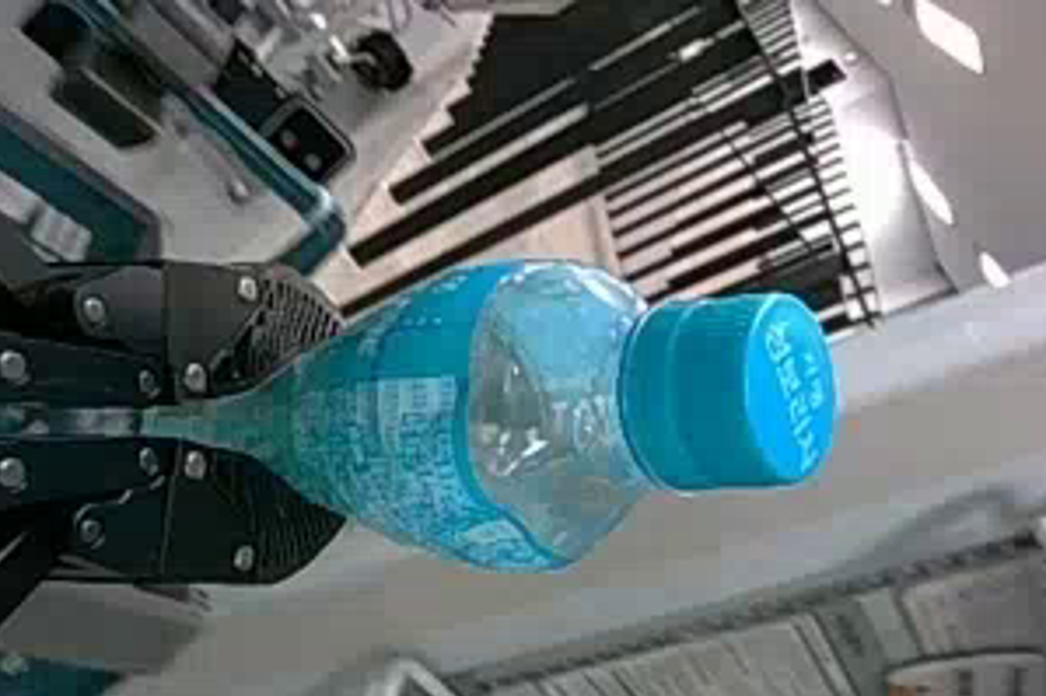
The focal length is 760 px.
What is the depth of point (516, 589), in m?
0.34
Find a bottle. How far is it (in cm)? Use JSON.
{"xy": [519, 400], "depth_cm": 11.7}
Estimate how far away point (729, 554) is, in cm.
31.4
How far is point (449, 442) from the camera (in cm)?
11.9
